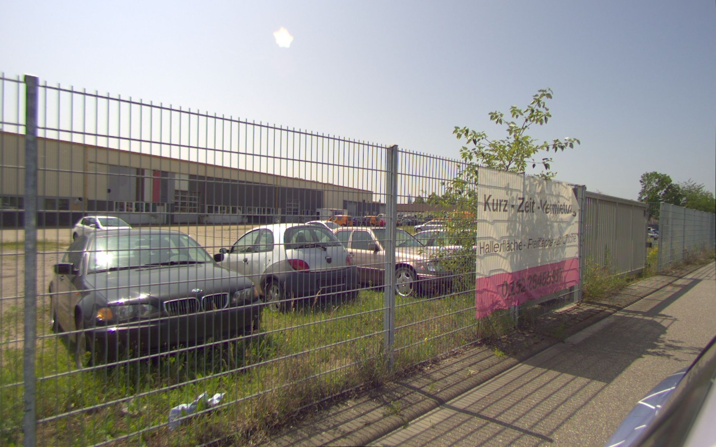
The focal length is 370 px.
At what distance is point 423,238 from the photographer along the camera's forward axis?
12.0ft

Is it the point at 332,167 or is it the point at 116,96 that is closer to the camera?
the point at 116,96

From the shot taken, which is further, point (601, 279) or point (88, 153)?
point (88, 153)

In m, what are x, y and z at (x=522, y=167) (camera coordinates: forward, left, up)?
(5.29, -2.42, 0.71)

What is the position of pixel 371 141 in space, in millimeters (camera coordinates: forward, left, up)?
(3164, -156, 641)

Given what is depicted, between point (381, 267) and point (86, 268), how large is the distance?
4868mm

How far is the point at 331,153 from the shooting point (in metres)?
2.93

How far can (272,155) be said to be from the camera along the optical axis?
260cm

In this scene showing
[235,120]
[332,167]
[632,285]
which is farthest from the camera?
[632,285]

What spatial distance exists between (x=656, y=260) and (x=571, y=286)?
7707 millimetres

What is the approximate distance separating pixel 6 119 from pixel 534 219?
5.43 meters

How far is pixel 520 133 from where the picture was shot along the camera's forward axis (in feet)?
18.3

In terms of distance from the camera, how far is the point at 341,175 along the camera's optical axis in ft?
9.78

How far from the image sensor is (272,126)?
2.61m

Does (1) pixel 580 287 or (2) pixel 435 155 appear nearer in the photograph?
(2) pixel 435 155

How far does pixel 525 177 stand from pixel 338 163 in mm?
3189

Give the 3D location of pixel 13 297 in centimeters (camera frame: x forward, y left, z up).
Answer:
(750, 689, -152)

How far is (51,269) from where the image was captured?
6.11ft

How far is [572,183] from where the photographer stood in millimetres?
6341

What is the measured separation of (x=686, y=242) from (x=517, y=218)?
13393mm

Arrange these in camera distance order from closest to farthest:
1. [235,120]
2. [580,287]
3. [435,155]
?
[235,120]
[435,155]
[580,287]

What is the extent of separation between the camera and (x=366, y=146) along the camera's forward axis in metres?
3.13

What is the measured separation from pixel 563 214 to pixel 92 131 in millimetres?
6230
